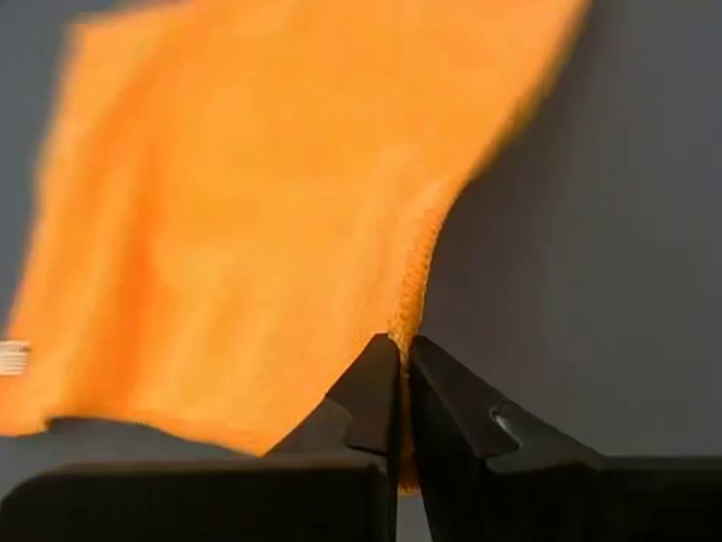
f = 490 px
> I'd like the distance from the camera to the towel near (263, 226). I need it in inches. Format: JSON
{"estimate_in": 9.6}
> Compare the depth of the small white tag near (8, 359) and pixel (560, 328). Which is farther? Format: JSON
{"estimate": "small white tag near (8, 359)"}
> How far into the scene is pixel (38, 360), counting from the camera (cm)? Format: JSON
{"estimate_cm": 27.7}
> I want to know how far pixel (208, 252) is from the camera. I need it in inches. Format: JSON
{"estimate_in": 10.0}
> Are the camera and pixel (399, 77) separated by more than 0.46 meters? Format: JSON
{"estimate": false}
